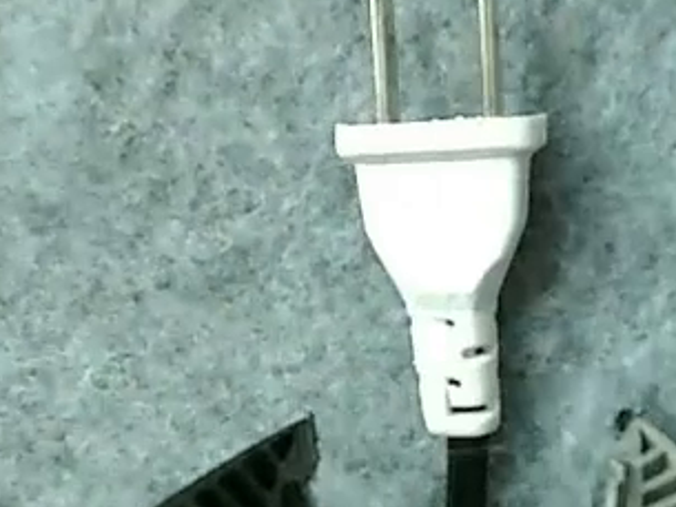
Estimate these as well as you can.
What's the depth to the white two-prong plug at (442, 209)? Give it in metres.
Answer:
0.115 m.
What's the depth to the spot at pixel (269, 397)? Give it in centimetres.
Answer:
13.5 cm.
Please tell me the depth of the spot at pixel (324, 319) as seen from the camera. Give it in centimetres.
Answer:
13.2 cm.
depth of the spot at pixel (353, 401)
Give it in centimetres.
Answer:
13.2 cm.
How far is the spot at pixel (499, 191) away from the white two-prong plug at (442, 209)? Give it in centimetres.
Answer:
0.7 cm.
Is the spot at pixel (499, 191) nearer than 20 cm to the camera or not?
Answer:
Yes.
